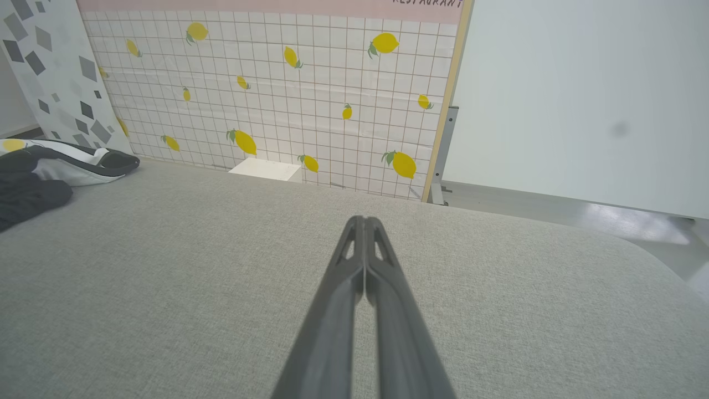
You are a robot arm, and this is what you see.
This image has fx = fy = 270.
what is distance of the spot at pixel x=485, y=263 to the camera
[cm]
31.8
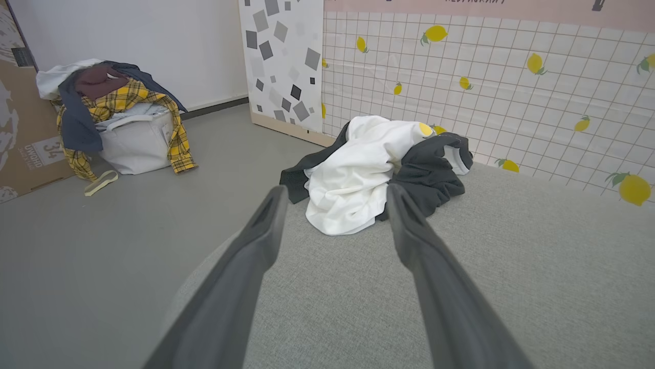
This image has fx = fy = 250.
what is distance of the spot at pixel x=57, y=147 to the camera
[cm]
98.3
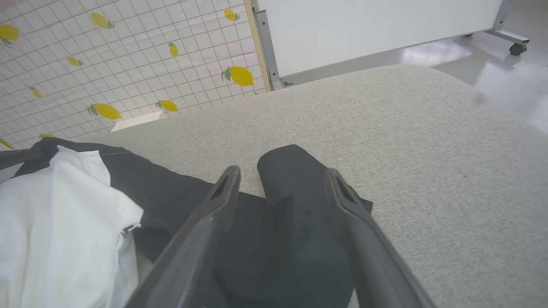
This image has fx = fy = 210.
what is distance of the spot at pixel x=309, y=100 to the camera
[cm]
32.8
